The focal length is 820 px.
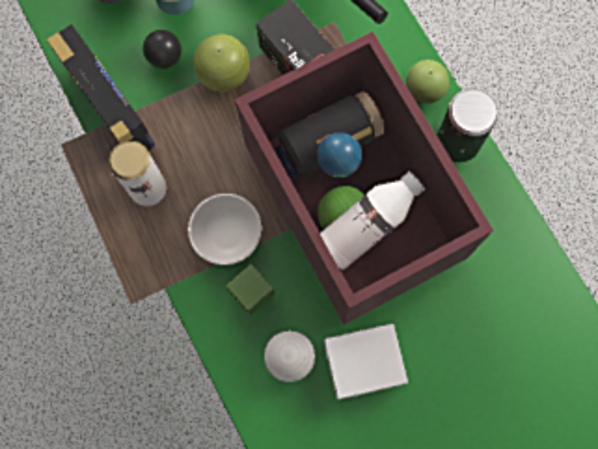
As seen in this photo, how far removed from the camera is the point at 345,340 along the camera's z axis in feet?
3.55

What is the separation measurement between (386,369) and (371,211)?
0.693 ft

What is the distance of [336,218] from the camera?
109.4 cm

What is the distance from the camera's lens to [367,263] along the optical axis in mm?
1153

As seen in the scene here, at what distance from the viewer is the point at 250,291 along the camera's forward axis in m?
1.10

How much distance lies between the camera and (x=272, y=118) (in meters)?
1.12

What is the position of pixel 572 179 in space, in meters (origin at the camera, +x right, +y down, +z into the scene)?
(0.678, -0.110, 2.020)

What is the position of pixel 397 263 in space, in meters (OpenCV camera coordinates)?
(0.139, 0.055, 1.152)

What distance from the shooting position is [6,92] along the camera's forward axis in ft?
6.88

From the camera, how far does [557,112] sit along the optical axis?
6.768 feet

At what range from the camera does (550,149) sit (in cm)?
203.9

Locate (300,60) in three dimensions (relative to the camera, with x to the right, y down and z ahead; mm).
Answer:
(3, -230, 1151)

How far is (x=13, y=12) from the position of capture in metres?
2.15
